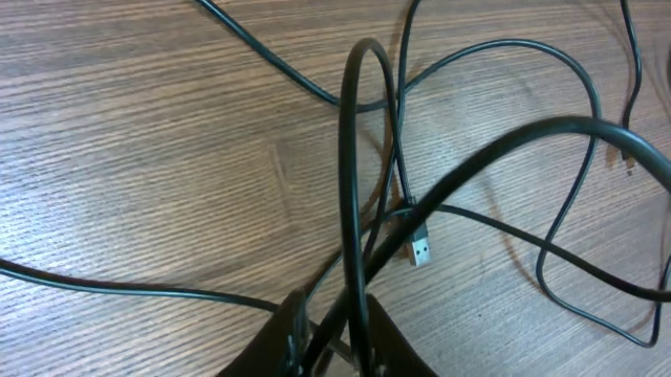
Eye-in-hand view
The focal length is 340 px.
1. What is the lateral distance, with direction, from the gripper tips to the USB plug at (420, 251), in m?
Right: 0.044m.
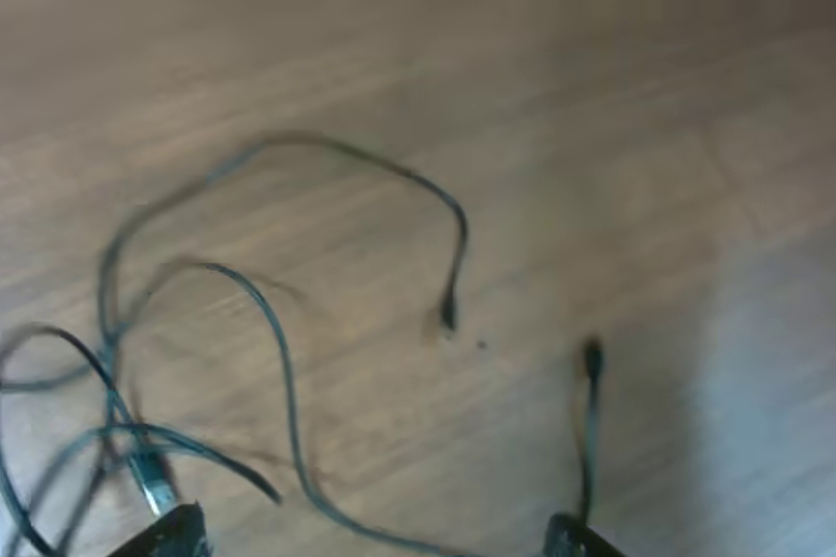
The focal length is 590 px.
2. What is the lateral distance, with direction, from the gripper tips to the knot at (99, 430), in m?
Left: 0.143m.
